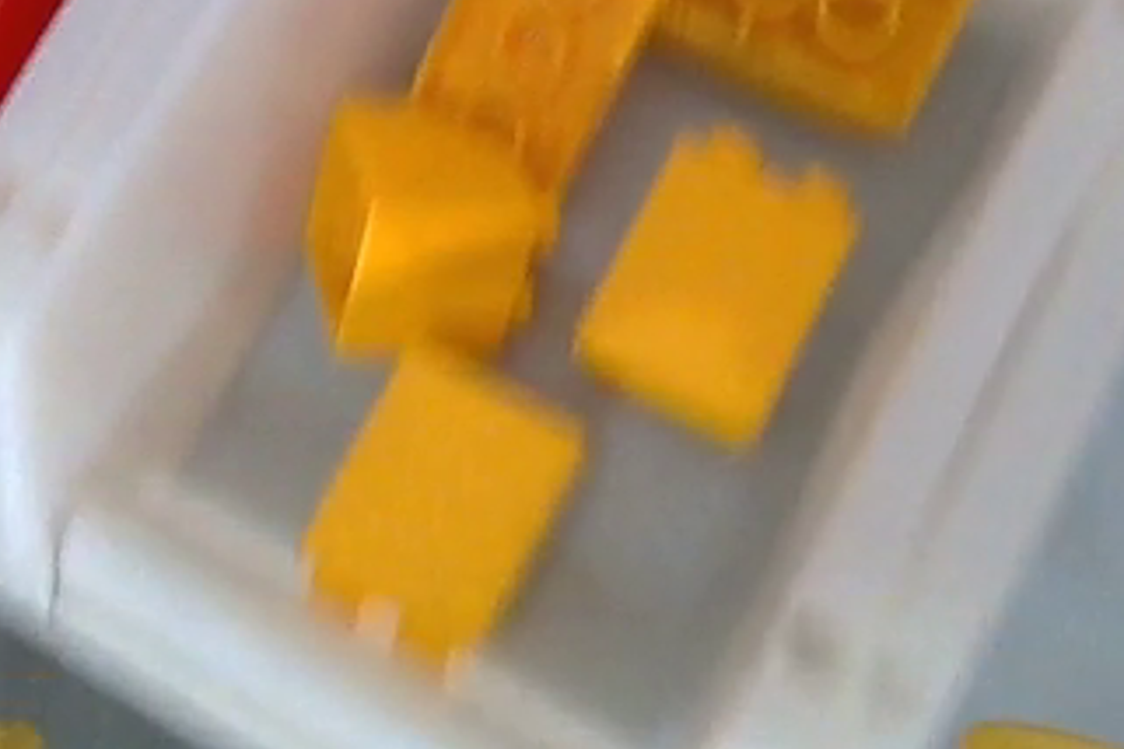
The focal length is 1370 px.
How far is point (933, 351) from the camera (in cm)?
16.3
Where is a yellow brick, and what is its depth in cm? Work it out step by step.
Position in the image: (705, 306)
Opposite edges: (658, 404), (772, 175)
Span in pixels = √((772 - 658)² + (404 - 175)²) = 256 px
Physical span ≈ 4.0 cm
Distance from the camera = focal length · physical span / span in pixels = 1370 · 4.0 / 256 = 21.4 cm
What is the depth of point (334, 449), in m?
0.246
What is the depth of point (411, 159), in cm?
22.2
